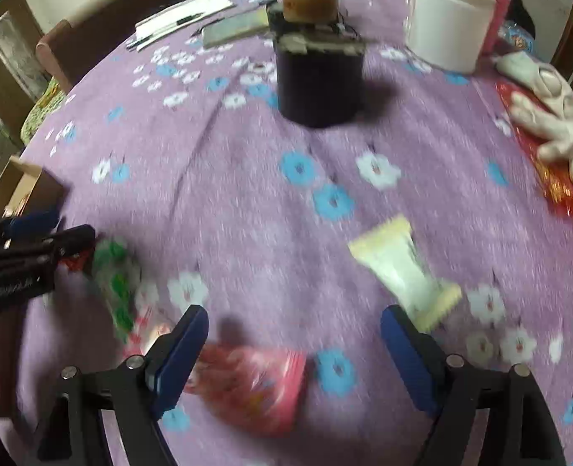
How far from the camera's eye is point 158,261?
14.3 cm

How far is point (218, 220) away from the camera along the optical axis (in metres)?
0.15

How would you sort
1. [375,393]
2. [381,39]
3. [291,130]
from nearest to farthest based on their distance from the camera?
[375,393], [291,130], [381,39]

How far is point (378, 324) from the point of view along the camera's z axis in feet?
0.38

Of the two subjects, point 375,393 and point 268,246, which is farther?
point 268,246

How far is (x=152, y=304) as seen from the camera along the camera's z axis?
0.438 feet

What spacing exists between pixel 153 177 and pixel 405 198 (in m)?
0.17

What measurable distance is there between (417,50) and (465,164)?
16.1cm

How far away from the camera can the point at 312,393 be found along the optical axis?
106mm

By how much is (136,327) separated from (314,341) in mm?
99

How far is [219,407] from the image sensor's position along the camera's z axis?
0.11m

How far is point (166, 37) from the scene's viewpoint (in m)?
0.30

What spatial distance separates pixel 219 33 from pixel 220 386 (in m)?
0.37

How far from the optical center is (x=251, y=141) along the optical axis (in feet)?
0.54

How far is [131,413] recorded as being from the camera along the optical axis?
1.81 inches

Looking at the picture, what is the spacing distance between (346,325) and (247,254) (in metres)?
0.06

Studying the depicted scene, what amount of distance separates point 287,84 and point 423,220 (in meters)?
0.12

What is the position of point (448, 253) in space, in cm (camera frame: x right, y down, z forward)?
(8.9, 1.1, 12.2)

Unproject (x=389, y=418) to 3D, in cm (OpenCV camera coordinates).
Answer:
(5.0, 9.1, 9.5)

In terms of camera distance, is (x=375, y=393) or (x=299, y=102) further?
(x=299, y=102)

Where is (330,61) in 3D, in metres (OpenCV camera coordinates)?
(0.024, -0.096, 0.120)

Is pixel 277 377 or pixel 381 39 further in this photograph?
pixel 381 39

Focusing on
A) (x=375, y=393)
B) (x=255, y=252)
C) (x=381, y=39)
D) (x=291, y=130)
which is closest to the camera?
(x=375, y=393)
